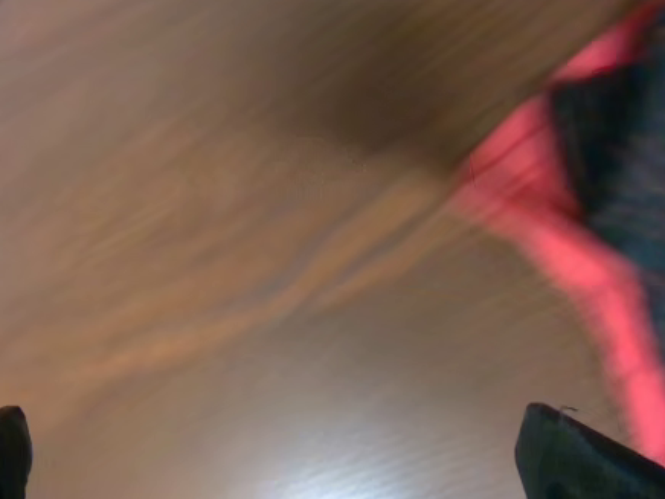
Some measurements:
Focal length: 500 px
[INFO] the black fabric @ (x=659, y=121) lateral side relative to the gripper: right
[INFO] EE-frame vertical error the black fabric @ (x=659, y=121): up: 3.8 cm
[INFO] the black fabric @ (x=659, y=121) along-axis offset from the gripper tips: 15.6 cm
